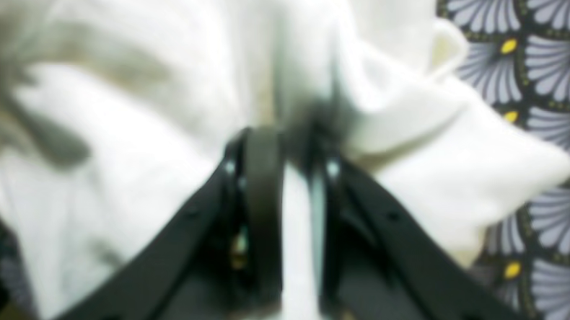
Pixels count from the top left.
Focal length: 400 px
Point (569, 60): less than 100 millimeters from camera?
Options: Yes | No
No
Please tell me the depth of point (387, 305) as seen from the camera.
Options: 72 millimeters | 50 millimeters
72 millimeters
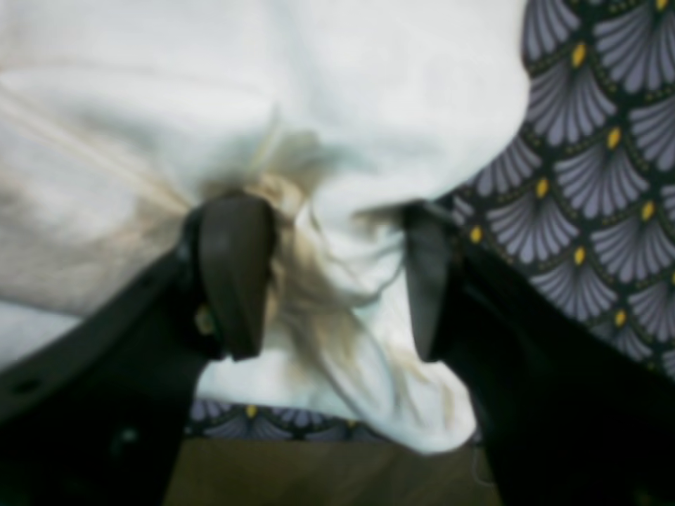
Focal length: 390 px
Point (99, 93): less than 200 millimeters from camera?
Options: Yes | No
Yes
Please tell me the depth of point (69, 31) as seen from the camera.
Options: 93 millimeters | 169 millimeters | 51 millimeters | 28 millimeters
93 millimeters
